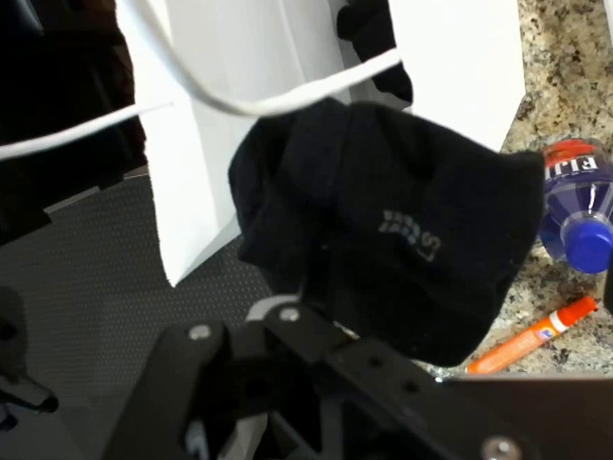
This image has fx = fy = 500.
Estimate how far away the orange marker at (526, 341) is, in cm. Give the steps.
True size ≈ 11.9 cm
Endpoints: (474, 373), (594, 300)
Size in pixels = √((594 − 474)² + (373 − 300)²) = 140 px
Distance from the camera = focal length × true size ÷ size in pixels = 500 × 11.9 ÷ 140 = 42.5 cm
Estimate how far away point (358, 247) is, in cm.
15.8
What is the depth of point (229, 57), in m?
0.244
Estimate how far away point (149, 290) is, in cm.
190.0
